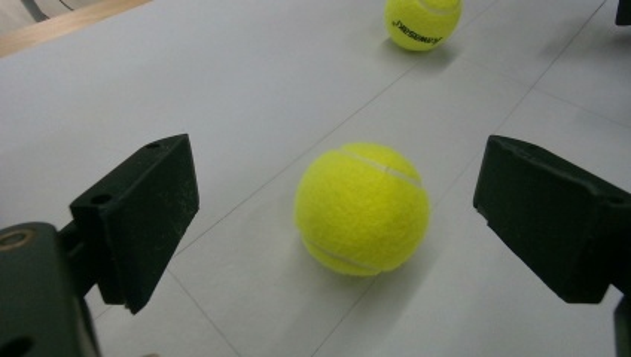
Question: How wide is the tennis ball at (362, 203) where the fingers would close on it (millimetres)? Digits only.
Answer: 59

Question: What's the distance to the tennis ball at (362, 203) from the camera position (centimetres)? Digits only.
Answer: 13.6

